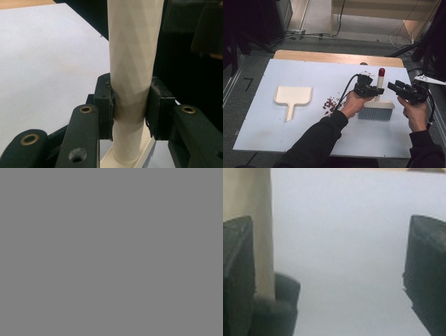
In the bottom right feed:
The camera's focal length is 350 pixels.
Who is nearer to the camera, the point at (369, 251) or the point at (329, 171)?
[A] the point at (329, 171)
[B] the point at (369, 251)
B
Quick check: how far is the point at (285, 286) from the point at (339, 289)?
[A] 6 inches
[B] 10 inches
A
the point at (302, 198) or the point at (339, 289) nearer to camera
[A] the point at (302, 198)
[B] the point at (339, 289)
B
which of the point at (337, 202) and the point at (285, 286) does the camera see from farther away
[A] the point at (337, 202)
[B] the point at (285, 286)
A
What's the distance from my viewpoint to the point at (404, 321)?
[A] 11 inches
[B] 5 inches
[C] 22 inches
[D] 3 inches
A
